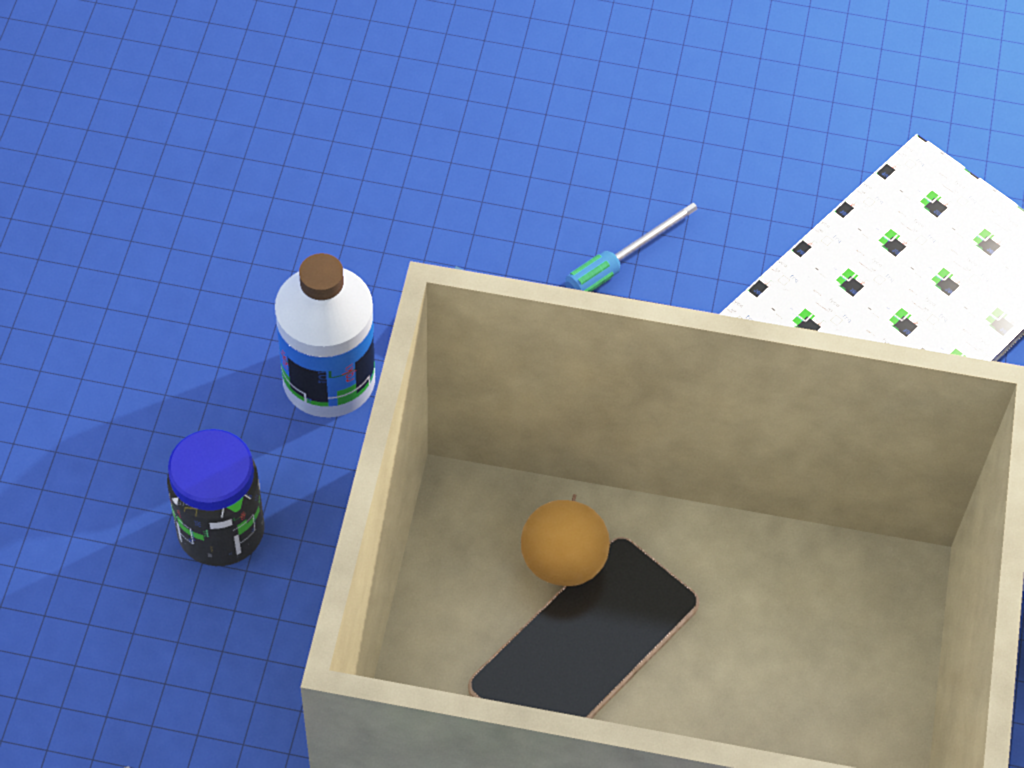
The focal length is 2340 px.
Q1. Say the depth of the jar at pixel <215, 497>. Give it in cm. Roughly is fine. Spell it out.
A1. One hundred fifty-three centimetres.

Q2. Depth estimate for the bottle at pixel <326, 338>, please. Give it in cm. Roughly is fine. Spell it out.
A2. One hundred sixty centimetres.

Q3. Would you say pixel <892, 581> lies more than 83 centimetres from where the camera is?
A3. Yes.

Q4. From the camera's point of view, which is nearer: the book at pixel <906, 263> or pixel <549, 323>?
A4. Pixel <549, 323>.

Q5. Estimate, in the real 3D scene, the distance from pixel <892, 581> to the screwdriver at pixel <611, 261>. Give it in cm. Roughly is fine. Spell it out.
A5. Thirty-two centimetres.

